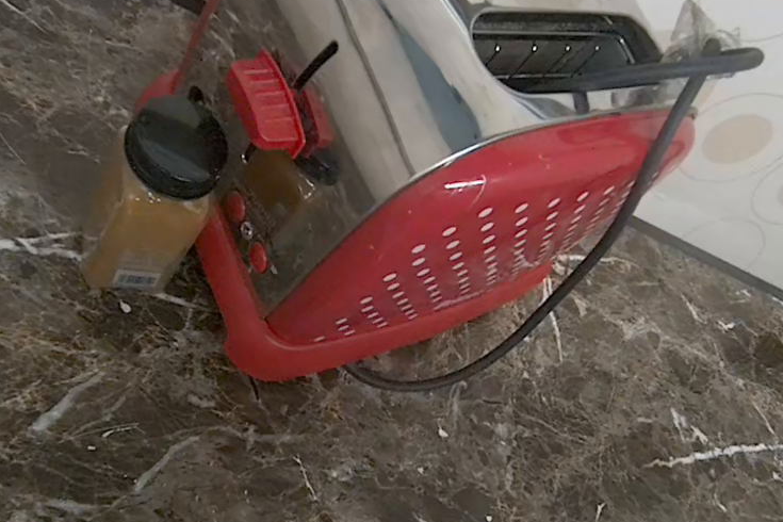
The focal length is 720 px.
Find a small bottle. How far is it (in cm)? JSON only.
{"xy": [150, 204], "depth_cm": 31.2}
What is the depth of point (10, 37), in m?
0.41
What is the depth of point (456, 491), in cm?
44.5
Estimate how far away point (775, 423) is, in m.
0.66
